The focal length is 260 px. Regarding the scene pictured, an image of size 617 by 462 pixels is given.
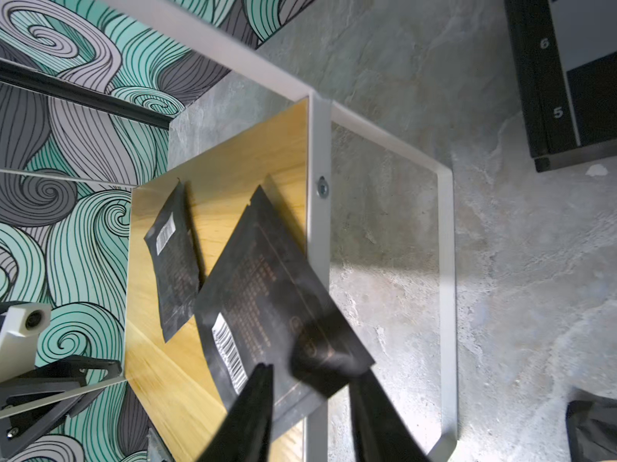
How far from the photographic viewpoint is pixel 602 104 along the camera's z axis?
0.426 feet

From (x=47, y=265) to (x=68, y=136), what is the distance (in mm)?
281

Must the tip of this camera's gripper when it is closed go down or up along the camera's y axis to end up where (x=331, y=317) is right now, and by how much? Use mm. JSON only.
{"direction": "up", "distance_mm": 23}

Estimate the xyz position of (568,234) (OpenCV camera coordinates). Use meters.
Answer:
(0.163, 0.002, 0.165)

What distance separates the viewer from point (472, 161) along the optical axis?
201 millimetres

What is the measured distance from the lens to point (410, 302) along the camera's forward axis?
231 millimetres

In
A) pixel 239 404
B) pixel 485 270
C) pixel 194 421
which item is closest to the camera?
pixel 239 404

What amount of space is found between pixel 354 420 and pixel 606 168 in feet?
0.649

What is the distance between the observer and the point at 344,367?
8.2 centimetres

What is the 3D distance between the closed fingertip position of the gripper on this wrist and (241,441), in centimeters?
3.6

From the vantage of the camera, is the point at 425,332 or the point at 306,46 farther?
the point at 306,46

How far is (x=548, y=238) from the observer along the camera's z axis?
171mm

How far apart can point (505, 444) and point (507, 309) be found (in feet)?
0.287

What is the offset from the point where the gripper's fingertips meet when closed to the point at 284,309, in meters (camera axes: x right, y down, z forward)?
(-0.009, -0.022, 0.002)

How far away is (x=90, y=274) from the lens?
62.5 cm

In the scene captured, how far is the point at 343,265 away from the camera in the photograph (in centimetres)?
28.0

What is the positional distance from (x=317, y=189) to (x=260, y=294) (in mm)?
47

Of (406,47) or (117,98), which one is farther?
(117,98)

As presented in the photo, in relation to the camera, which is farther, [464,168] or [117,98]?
[117,98]

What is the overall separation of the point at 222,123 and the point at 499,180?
433mm

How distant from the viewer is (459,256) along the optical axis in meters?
0.206

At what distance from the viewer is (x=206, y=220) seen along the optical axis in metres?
0.159

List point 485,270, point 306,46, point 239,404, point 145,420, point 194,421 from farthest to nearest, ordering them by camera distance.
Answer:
point 145,420, point 306,46, point 485,270, point 194,421, point 239,404

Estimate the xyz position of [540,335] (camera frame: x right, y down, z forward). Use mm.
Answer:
(152, 64, 173)

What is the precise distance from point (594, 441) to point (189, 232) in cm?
26.9

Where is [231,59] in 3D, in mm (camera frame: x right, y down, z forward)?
(-25, -52, 83)

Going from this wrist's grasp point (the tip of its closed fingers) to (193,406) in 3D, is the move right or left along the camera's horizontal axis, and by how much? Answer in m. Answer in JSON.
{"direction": "left", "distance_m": 0.072}
